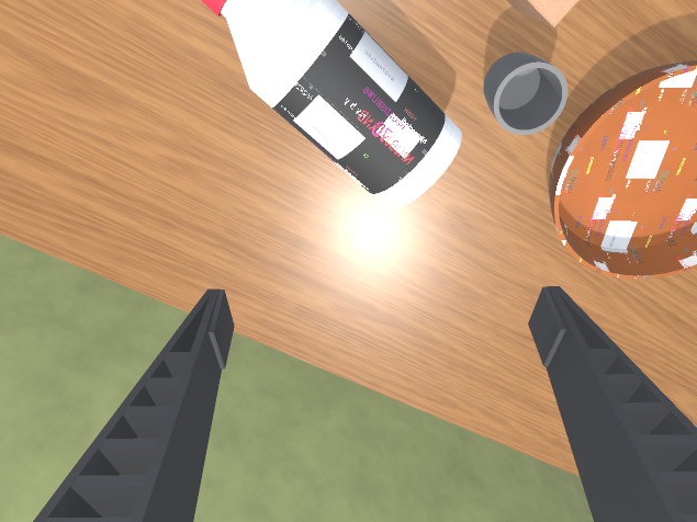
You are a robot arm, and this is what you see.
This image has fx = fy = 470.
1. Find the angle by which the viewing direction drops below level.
55°
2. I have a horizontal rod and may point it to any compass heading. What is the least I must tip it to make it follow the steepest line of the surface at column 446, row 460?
90°
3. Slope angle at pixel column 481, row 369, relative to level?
0°
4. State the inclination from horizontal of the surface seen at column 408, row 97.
58°
